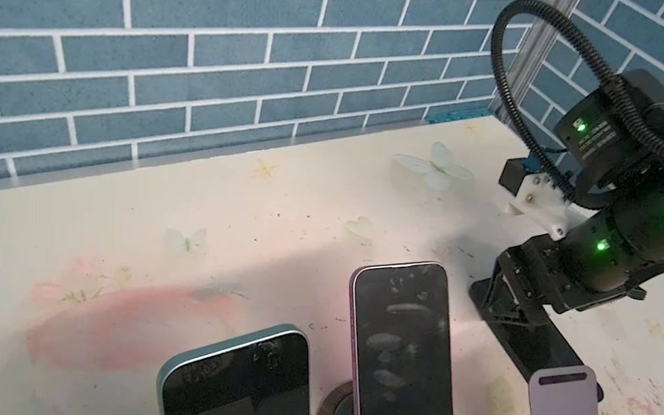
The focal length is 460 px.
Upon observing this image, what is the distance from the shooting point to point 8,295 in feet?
1.19

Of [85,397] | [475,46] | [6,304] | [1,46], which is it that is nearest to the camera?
[85,397]

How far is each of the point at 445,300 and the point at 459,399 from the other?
145 mm

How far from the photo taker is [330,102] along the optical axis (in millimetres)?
625

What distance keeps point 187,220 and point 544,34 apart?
0.62m

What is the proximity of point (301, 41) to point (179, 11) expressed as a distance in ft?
0.48

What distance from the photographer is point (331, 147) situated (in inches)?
24.14

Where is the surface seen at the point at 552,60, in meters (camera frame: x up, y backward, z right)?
(0.221, -0.761, 0.355)

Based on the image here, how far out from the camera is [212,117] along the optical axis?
543 mm

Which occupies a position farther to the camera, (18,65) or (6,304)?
(18,65)

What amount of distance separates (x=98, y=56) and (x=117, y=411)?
11.87 inches

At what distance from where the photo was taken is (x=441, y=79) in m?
0.71

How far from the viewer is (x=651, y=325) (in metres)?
0.55

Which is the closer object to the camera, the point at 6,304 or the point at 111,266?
the point at 6,304

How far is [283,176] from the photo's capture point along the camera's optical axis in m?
0.55

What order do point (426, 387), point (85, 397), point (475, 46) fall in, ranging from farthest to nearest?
point (475, 46) → point (85, 397) → point (426, 387)

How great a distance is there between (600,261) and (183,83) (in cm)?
42.8

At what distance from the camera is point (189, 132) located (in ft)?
1.77

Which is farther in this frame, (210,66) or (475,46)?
(475,46)

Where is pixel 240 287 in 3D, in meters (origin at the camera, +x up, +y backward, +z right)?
(-0.072, -0.424, -0.088)

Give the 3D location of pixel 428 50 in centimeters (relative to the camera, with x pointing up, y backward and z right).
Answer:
(20.4, -65.4, 13.2)

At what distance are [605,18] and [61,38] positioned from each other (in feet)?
2.33

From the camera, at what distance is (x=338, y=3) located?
528 mm
